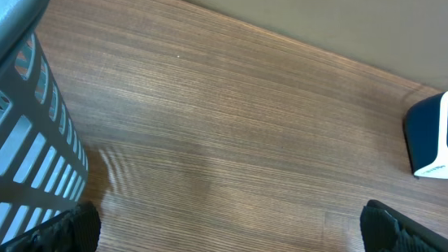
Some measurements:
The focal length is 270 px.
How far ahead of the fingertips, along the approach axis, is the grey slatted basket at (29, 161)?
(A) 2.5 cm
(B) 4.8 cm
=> B
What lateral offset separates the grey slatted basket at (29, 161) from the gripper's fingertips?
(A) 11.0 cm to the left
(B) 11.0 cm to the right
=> A
